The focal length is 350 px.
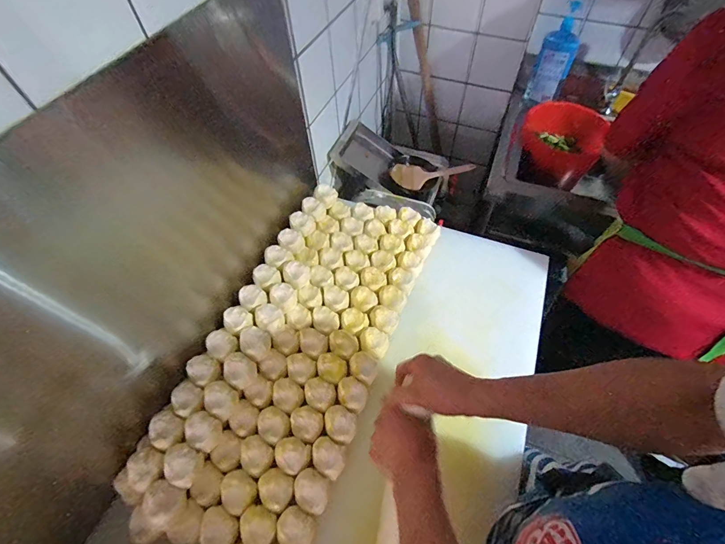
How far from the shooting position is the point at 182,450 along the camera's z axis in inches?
21.81

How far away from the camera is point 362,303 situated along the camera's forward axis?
0.731 metres

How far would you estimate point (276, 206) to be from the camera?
0.838 metres

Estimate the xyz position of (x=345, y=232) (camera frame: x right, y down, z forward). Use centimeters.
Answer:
(-3.9, -9.4, 84.2)

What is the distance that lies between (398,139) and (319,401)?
1068 millimetres

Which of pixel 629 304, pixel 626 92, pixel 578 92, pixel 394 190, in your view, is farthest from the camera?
pixel 578 92

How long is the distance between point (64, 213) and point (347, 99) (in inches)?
27.62

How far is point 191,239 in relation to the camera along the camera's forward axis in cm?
87.9

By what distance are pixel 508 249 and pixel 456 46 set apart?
71.4 cm

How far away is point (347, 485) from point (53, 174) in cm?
86.1

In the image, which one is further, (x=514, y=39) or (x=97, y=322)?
(x=514, y=39)

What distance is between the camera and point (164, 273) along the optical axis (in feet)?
2.738

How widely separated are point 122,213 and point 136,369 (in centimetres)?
34.4

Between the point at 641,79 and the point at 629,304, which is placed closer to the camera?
the point at 629,304

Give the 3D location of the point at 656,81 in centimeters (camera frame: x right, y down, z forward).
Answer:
(60.1, -38.8, 70.6)

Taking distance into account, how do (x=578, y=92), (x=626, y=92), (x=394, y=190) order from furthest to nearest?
(x=578, y=92) > (x=626, y=92) > (x=394, y=190)

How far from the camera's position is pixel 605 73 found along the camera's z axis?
3.905ft

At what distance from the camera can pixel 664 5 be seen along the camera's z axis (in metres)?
1.013

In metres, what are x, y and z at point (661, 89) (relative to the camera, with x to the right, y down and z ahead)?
(0.608, -0.370, 0.701)

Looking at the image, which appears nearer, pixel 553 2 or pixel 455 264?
pixel 455 264

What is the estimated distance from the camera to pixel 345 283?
748 mm

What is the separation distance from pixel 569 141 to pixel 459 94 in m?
0.417

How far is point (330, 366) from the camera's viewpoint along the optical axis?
645 mm
